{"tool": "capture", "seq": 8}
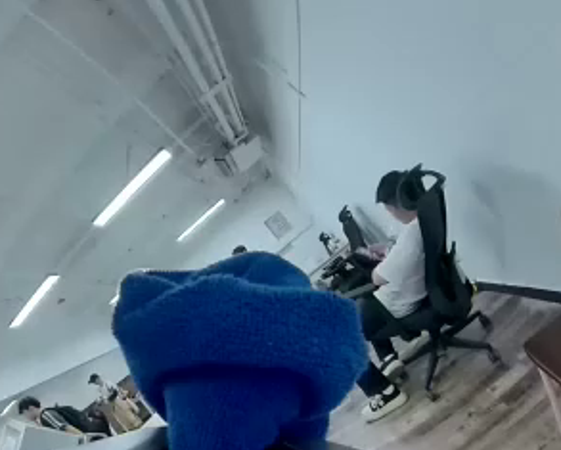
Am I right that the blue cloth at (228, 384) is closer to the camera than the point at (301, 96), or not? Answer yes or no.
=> yes
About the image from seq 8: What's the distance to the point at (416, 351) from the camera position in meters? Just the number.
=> 1.75
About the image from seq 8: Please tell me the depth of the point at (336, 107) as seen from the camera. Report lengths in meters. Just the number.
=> 2.36
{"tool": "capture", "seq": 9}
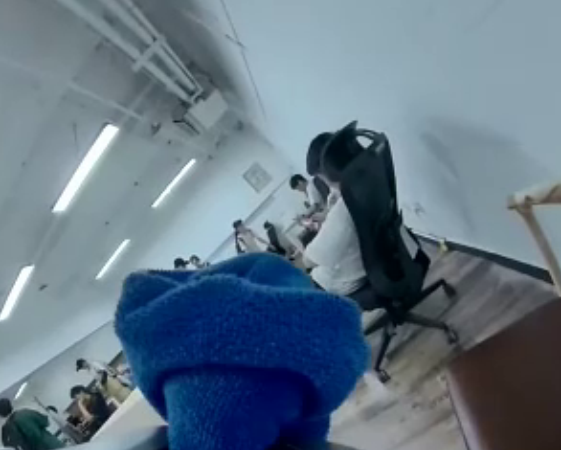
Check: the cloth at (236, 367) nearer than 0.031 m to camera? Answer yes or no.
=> no
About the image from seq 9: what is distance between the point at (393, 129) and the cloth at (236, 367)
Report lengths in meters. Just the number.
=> 1.68
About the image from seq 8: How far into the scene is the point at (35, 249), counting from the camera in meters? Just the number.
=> 3.08
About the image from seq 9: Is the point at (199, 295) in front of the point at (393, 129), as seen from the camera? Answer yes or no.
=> yes
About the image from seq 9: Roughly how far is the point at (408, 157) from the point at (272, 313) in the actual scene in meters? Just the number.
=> 1.76
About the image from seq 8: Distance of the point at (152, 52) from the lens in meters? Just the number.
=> 2.77
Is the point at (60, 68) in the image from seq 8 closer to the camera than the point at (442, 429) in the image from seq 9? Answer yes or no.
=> no
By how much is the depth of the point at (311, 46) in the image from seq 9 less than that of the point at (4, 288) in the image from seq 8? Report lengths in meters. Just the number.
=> 1.42
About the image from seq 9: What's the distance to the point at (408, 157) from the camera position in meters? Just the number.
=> 1.64
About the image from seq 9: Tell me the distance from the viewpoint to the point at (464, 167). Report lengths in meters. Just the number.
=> 1.23
